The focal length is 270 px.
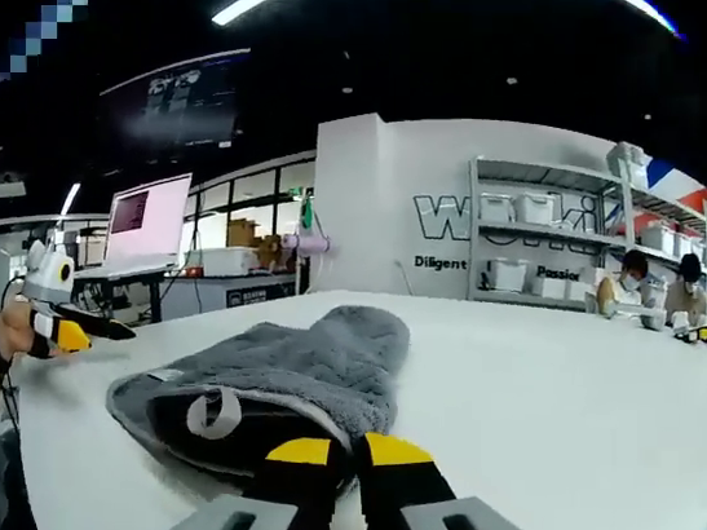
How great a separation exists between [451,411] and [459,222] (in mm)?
2588

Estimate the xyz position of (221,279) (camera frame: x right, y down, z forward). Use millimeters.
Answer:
(-1054, 93, 2012)

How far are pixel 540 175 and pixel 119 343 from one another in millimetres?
2819

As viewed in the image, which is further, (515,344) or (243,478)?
(515,344)

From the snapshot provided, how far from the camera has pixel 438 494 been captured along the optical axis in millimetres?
53

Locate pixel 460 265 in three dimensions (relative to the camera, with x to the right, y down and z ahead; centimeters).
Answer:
(104.9, -1.6, 254.3)

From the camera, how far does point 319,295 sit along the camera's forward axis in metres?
1.033

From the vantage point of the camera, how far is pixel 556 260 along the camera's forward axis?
7.071 ft

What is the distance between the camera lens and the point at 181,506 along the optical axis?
0.081 m

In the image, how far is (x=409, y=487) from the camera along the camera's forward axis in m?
0.058

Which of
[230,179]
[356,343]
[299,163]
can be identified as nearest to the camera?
[356,343]

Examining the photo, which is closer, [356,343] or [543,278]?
[356,343]

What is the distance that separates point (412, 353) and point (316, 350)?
18.3 centimetres

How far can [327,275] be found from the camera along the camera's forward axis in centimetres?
280.0

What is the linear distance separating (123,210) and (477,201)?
2.139 m

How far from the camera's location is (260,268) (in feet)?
8.699

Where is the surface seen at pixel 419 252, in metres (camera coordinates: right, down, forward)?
(0.660, -0.132, 2.699)

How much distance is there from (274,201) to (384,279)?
2266 mm

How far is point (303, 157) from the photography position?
3.743m

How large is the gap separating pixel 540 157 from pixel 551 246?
94.3 cm

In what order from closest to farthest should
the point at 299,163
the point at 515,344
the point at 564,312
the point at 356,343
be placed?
the point at 356,343
the point at 515,344
the point at 564,312
the point at 299,163

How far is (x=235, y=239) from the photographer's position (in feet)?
9.166
